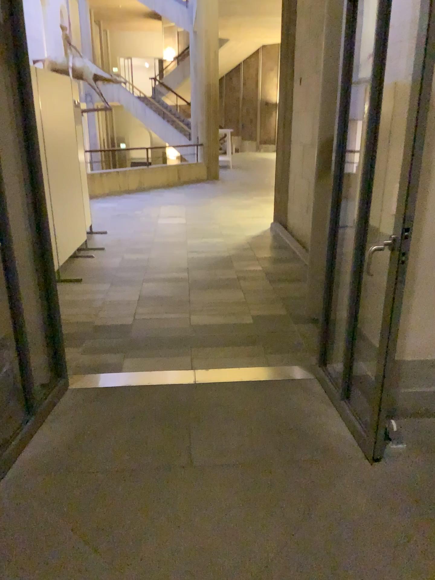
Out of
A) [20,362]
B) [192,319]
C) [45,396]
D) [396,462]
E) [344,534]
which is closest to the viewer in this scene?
[344,534]

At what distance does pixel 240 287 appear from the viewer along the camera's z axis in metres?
4.51

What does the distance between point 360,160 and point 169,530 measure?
5.82ft

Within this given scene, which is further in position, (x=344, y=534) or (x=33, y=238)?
(x=33, y=238)

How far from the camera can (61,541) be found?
1820 mm

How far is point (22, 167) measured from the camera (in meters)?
2.44

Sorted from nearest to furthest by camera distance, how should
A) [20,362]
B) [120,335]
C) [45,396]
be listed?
[20,362] → [45,396] → [120,335]

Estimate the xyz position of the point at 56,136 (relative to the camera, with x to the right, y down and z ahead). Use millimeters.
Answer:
(-1491, -1377, 4500)

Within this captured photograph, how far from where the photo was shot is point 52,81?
15.0 feet

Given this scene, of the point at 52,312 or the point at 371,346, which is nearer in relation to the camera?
the point at 371,346

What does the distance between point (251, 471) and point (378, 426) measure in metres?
0.65

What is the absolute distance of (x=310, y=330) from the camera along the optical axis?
11.8ft

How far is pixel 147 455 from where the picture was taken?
229 centimetres

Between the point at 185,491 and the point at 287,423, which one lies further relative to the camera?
the point at 287,423

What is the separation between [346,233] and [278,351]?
3.67 feet

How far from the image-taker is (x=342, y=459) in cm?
226

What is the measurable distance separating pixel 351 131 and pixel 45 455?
6.91 ft

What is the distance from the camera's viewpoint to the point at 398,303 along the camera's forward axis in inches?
81.0

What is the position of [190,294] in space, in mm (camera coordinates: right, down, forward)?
(-237, 99, 4363)

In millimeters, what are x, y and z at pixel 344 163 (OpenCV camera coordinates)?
(634, -597, 2393)

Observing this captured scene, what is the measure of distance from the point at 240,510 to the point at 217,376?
1086 mm

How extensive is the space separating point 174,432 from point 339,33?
7.04 feet

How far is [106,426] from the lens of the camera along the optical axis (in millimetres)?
2506
